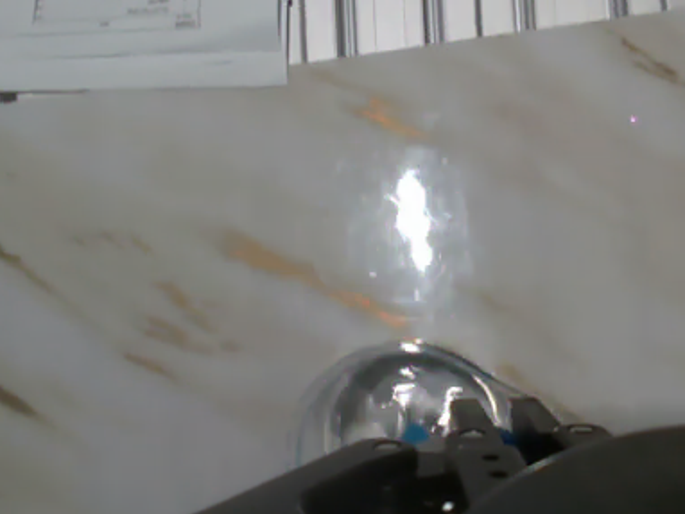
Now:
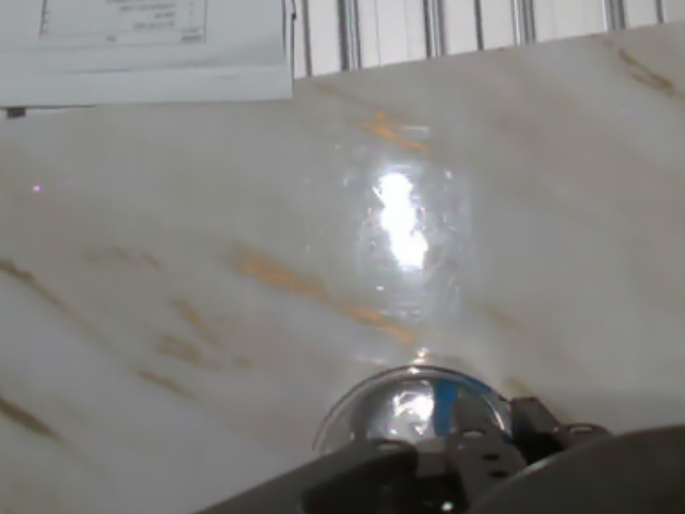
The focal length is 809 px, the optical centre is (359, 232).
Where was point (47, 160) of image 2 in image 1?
[38, 144]
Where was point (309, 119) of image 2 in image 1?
[303, 104]
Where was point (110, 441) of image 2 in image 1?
[95, 430]
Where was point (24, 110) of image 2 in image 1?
[15, 95]
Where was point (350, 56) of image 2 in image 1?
[346, 43]
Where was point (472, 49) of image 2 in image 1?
[471, 36]
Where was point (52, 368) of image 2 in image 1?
[39, 355]
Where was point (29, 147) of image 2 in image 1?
[20, 131]
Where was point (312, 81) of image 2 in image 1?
[308, 68]
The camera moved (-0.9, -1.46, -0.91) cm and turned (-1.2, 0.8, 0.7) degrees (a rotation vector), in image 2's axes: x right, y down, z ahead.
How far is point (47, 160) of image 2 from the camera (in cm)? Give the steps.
In image 1: (38, 144)
Lens distortion: small
Without the rotation = (38, 144) rotated by (1.2, -0.8, -0.7) degrees = (23, 130)
Disparity in y = 130 − 160 = -30 px
Pixels from centre = 130 − 232 = -102 px
Depth = (focal length × move down − pixels from centre × move ahead) ÷ disparity = (809 × (-1.46) − (-102) × (-0.91)) ÷ (-30) = (-1181.14 − 92.82) ÷ (-30) = -1273.96 ÷ (-30) = 42.5 cm
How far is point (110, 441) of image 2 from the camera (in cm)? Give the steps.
In image 1: (95, 430)
Lens distortion: small
Without the rotation = (95, 430) rotated by (1.2, -0.8, -0.7) degrees = (86, 416)
Disparity in y = 416 − 441 = -25 px
Pixels from centre = 416 − 232 = 184 px
Depth = (focal length × move down − pixels from centre × move ahead) ÷ disparity = (809 × (-1.46) − 184 × (-0.91)) ÷ (-25) = (-1181.14 − (-167.44)) ÷ (-25) = -1013.7 ÷ (-25) = 40.5 cm
